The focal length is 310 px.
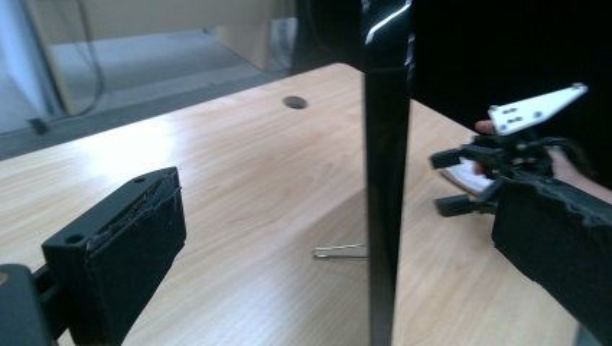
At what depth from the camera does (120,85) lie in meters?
1.660

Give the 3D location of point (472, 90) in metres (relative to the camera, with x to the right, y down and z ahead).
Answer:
(0.602, -0.300, 1.124)

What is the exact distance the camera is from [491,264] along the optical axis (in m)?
0.396

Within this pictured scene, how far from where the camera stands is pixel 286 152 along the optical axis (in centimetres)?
49.1

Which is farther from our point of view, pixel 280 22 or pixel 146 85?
pixel 280 22

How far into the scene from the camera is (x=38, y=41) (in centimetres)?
121.3

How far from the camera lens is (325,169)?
1.561ft

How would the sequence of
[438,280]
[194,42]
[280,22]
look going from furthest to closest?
[194,42] → [280,22] → [438,280]

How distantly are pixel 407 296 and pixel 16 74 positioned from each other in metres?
1.957

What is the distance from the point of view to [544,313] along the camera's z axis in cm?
35.5

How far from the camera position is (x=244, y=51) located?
2134 mm

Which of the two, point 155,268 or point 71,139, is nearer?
point 155,268

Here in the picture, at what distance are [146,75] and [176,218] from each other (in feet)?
6.515

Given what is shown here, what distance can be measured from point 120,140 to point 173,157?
8.5 centimetres

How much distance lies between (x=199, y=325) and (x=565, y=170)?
412mm

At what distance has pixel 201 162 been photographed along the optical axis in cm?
44.2

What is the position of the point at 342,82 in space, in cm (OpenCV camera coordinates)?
(8.3, -20.5, 71.0)
